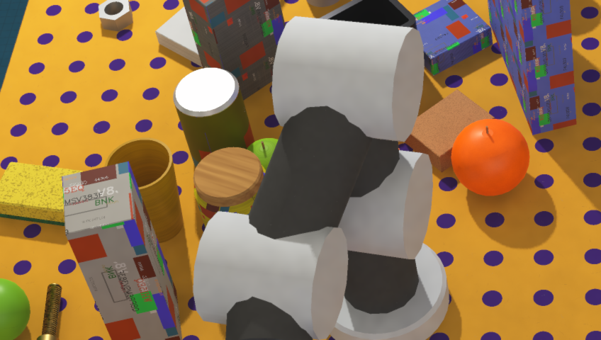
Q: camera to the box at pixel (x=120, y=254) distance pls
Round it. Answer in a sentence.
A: I'd estimate 1.5 metres.
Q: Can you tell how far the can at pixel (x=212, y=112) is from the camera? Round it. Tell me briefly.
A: Looks like 1.7 metres.
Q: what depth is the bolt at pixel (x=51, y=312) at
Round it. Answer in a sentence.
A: Its depth is about 1.7 metres.
